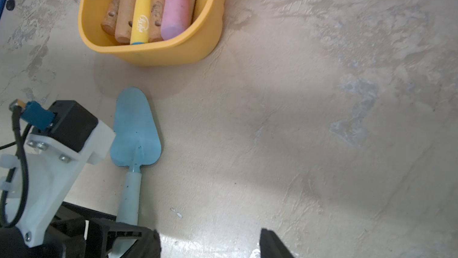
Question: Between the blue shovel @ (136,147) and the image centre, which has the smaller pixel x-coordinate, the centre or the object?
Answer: the object

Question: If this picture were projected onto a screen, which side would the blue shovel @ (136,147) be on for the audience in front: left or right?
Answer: left

